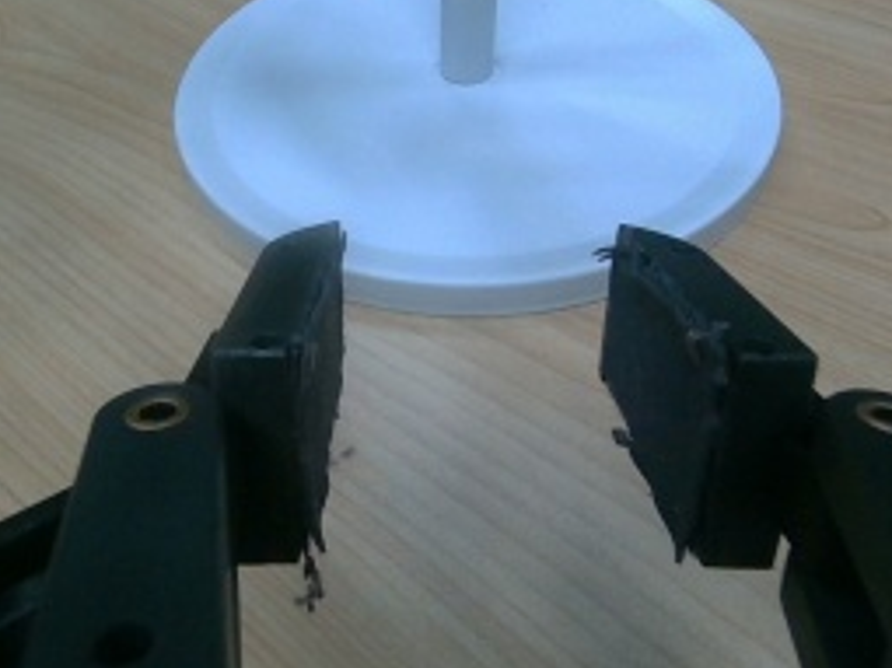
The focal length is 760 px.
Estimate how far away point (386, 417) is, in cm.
18.8
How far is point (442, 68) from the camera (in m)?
0.273
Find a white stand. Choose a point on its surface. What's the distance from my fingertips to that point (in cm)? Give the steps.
Where the fingertips would meet: at (461, 299), depth ~ 11.2 cm
White stand: at (484, 120), depth ~ 25.5 cm
Forward = object depth - fingertip depth = 25.5 - 11.2 = 14.3 cm
Right of the fingertips ~ 1.9 cm
Down from the fingertips ~ -5.1 cm
Distance = sqrt(forward**2 + right**2 + down**2) = sqrt(14.3**2 + 1.9**2 + (-5.1)**2) = 15.3 cm
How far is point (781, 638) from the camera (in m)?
0.147
